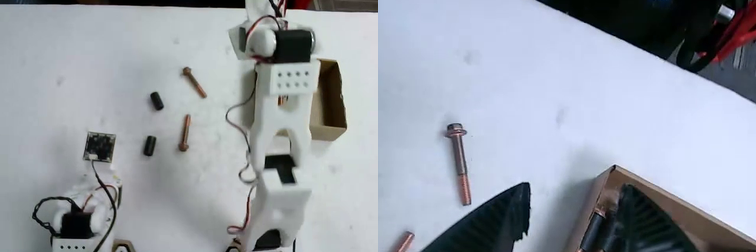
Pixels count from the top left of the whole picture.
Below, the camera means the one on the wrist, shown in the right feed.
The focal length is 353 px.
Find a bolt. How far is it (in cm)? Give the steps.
Pixel: (459, 162)
Endpoints: (455, 123), (461, 203)
Span in the image = √((461 − 455)² + (203 − 123)²) = 80 px
Physical span ≈ 7.1 cm
Depth = focal length × physical span / span in the image = 353 × 7.1 / 80 = 31.3 cm
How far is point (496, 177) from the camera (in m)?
0.326
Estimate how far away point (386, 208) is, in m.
0.299
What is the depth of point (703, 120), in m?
0.395
